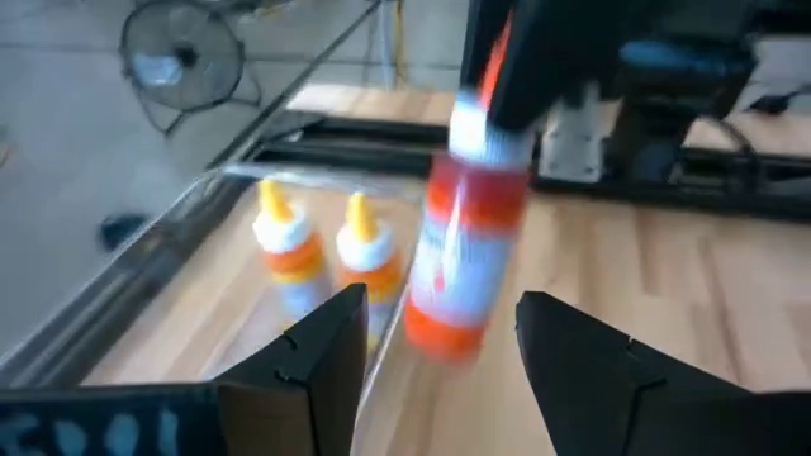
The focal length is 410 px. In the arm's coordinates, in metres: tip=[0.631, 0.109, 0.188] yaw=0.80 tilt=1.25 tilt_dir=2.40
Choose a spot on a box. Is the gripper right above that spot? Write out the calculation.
Box: pixel (243, 322)
Going straight down, the gripper lands: below the image
Gap right in the image ≈ -0.131 m
Gap up in the image ≈ 0.105 m
Image right, in the arm's axes = (cos(yaw), sin(yaw)) = (cos(0.80), sin(0.80)) = (0.697, 0.717)
Image up, in the arm's axes = (-sin(yaw), cos(yaw)) = (-0.717, 0.697)
Move = gap right * image right + gap up * image up = -0.131 * (0.697, 0.717) + 0.105 * (-0.717, 0.697) = (-0.167, -0.021) m
Goal = tip + move = (0.631, 0.109) + (-0.167, -0.021) = (0.464, 0.088) m
Distance to move = sqrt((-0.167)^2 + (-0.021)^2) = 0.168 m
Lined up (within 0.02 m)? 0.168 >= 0.02, so no
